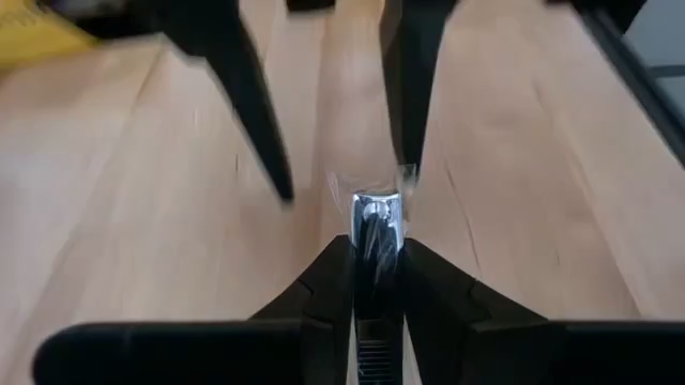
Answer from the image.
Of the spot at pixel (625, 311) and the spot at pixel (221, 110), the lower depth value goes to the spot at pixel (625, 311).
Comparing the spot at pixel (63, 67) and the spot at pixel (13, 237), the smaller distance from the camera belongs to the spot at pixel (13, 237).
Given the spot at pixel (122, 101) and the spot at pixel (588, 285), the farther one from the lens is the spot at pixel (122, 101).
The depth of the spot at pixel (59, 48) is 28.8 cm.
